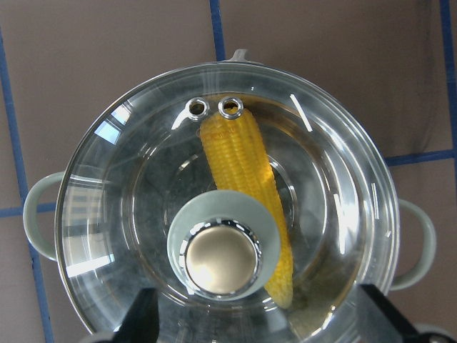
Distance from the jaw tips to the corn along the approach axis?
4.8 inches

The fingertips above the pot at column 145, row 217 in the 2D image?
no

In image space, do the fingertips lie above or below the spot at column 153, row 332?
above

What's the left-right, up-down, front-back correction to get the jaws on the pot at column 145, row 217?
left: 3.6 inches, up: 0.1 inches, forward: 5.8 inches

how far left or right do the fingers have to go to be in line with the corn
left: 0.4 inches

